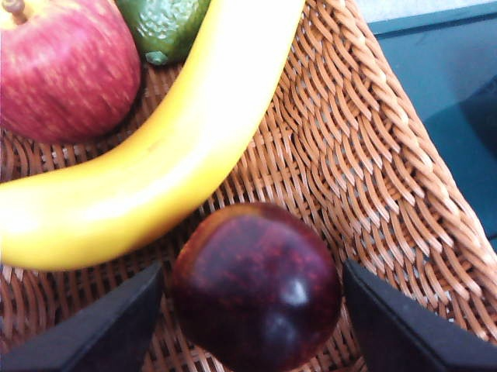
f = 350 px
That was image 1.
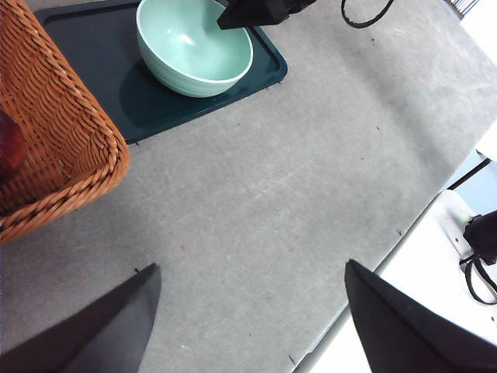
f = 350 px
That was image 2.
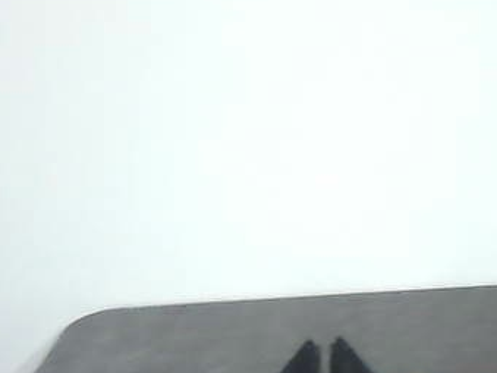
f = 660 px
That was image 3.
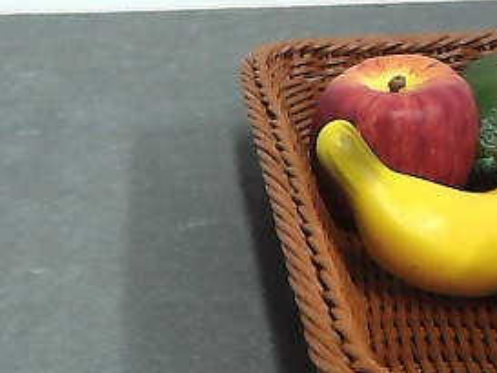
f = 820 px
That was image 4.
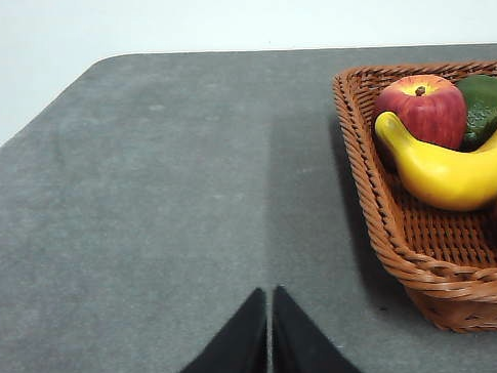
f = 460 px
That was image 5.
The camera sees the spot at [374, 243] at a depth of 22.6 centimetres.
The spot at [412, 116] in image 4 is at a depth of 34.7 centimetres.
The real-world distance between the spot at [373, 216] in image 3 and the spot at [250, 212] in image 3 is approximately 14.0 centimetres.
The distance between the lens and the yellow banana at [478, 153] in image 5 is 30.8 centimetres.
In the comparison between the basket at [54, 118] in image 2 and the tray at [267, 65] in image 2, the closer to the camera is the basket.
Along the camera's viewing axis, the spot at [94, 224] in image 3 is 76.3 centimetres out.
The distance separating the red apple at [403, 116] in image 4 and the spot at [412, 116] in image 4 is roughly 0.4 centimetres.
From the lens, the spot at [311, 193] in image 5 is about 37.3 centimetres away.
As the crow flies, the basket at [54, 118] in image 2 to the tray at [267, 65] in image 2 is 27.7 centimetres.
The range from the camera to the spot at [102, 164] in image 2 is 26.1 centimetres.
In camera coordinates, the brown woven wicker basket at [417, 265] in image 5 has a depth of 20.7 centimetres.
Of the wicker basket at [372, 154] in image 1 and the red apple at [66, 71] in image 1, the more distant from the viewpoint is the wicker basket.
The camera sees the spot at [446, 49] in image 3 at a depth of 68.2 centimetres.
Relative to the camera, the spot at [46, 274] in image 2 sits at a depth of 26.7 centimetres.
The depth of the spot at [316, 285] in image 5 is 28.7 centimetres.
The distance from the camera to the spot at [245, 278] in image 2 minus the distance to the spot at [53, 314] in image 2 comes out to 7.6 centimetres.
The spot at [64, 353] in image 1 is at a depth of 7.2 centimetres.
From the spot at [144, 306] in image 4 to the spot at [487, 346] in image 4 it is 13.3 centimetres.
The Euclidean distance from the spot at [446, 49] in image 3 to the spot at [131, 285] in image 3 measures 44.0 centimetres.
